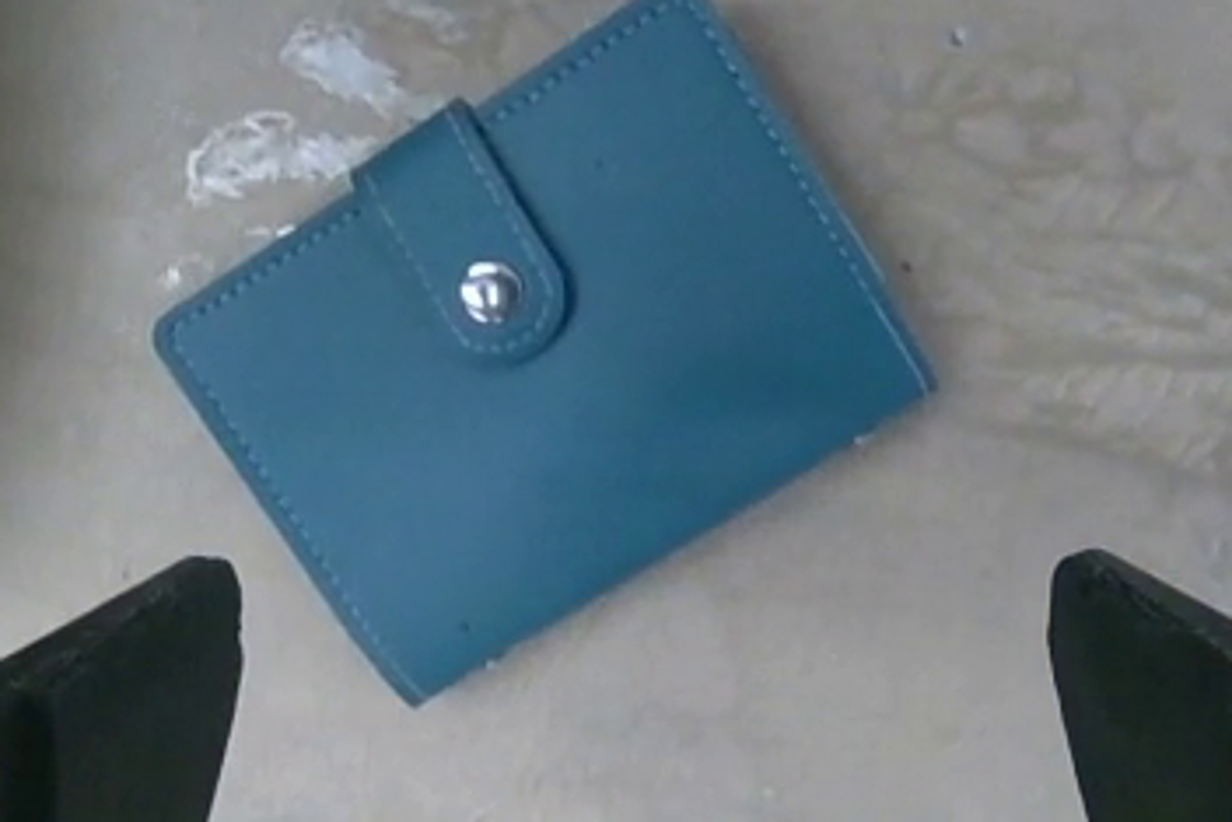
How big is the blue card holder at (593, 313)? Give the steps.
Actual size ≈ 10.2 cm
Edges: (266, 509), (813, 175)
Size in the image = √((813 − 266)² + (509 − 175)²) = 641 px
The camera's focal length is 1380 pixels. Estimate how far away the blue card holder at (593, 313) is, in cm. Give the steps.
Depth = focal length × actual size ÷ size in the image = 1380 × 10.2 ÷ 641 = 22.0 cm
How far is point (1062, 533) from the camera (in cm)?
23.7
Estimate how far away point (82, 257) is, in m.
0.240
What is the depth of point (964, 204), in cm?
23.1
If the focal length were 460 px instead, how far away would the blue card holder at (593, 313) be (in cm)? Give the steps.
Depth = focal length × actual size ÷ size in the image = 460 × 10.2 ÷ 641 = 7.3 cm
